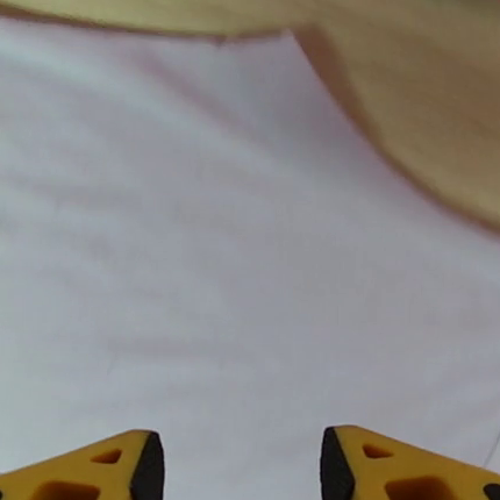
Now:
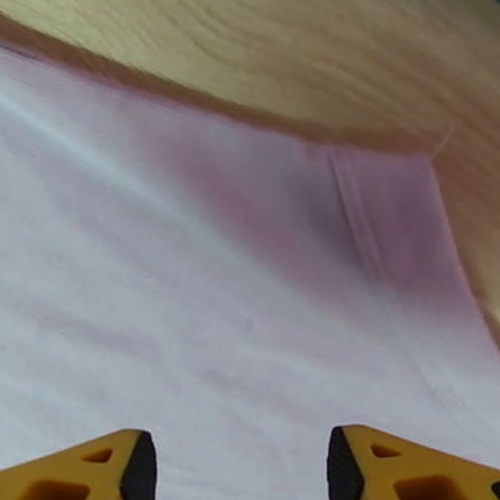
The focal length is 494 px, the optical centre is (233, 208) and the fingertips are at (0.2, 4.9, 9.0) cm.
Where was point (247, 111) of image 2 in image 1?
[179, 32]
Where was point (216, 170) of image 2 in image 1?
[165, 69]
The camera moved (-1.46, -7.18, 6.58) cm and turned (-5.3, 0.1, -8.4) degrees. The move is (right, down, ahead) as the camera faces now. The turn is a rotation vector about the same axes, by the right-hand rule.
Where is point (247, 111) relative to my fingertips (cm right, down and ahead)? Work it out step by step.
Same point in image 1: (179, 32)
Lens distortion: too large to triangulate
Depth by eye ≈ 13.4 cm
Right of the camera = (x − centre x) × depth ÷ focal length = (247 − 233) × 13.4 ÷ 494 = 0.4 cm
Down from the camera = (y − centre y) × depth ÷ focal length = (111 − 208) × 13.4 ÷ 494 = -2.6 cm
Offset = (right, down, depth) − fingertips = (0.4, -2.6, 13.4) − (0.2, 4.9, 9.0) = (0.2, -7.5, 4.4) cm
Between the fingers? no
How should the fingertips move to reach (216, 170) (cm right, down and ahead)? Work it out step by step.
Same point in image 1: (165, 69)
Lens distortion: small
Without the rotation = (165, 69) rotated by (5.3, -0.1, 8.4) degrees = (187, 9)
Shift in y = 9 − 170 = -161 px
Pixels from centre = 9 − 208 = -199 px
Depth = (focal length × move down − pixels from centre × move ahead) ÷ shift = (494 × (-7.18) − (-199) × 6.58) ÷ (-161) = (-3546.92 − (-1309.42)) ÷ (-161) = -2237.5 ÷ (-161) = 13.9 cm
Right of the camera = (x − centre x) × depth ÷ focal length = (216 − 233) × 13.9 ÷ 494 = -0.5 cm
Down from the camera = (y − centre y) × depth ÷ focal length = (170 − 208) × 13.9 ÷ 494 = -1.1 cm
Offset = (right, down, depth) − fingertips = (-0.5, -1.1, 13.9) − (0.2, 4.9, 9.0) = (-0.7, -6.0, 4.9) cm
Between the fingers? no
